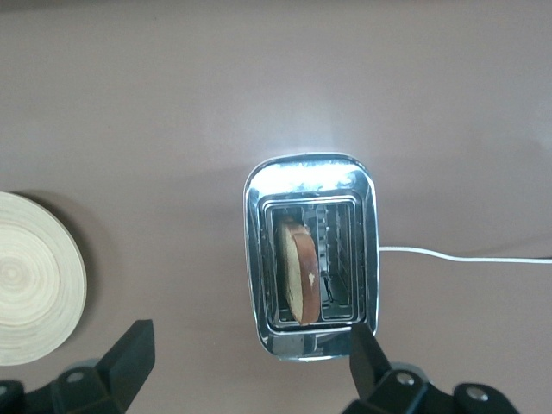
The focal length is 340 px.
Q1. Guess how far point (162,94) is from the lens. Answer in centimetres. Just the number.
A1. 54.5

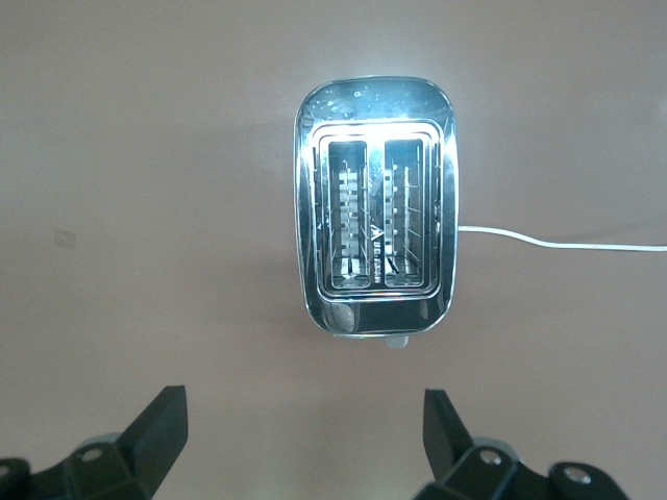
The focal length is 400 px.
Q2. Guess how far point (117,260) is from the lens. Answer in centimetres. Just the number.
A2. 57.8

